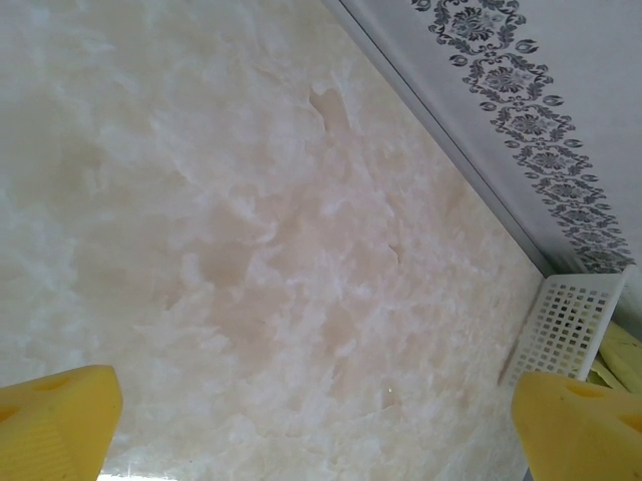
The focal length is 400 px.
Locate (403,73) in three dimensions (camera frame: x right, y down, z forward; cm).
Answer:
(7.9, -15.0, 34.5)

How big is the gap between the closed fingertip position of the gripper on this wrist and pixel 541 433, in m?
0.05

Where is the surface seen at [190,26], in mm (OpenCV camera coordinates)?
(-75, -131, 236)

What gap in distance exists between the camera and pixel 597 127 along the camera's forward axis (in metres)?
0.32

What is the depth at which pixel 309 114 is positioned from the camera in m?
0.30

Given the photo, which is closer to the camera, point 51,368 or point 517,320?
point 51,368

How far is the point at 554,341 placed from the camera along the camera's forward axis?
0.53 meters

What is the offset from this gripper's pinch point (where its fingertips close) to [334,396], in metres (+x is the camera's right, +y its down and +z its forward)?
(0.018, 0.112, 0.283)

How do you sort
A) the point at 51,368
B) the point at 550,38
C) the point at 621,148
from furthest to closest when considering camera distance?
1. the point at 621,148
2. the point at 550,38
3. the point at 51,368

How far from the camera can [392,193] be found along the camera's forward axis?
368 millimetres

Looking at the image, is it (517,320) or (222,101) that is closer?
(222,101)

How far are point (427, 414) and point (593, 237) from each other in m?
0.30

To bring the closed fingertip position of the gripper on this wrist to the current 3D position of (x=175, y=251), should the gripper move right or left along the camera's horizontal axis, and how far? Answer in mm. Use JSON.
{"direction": "left", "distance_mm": 92}

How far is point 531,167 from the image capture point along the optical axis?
41.7 cm

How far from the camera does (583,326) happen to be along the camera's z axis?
50.7cm

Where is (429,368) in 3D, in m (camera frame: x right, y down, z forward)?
(0.136, 0.146, 0.462)

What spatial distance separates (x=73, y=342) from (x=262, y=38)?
22.7 centimetres

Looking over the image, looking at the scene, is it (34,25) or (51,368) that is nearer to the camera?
(34,25)

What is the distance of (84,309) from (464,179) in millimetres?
375

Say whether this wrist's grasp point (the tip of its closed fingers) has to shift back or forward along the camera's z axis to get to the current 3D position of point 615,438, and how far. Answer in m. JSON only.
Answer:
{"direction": "back", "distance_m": 0.029}

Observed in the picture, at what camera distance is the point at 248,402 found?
318mm

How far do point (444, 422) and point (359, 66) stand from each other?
0.44 metres

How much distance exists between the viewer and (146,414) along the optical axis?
0.886 ft

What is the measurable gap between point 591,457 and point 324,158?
26.9 centimetres

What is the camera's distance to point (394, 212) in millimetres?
374

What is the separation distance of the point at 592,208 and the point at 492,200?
0.10 metres

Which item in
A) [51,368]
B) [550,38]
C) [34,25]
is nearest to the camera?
[34,25]
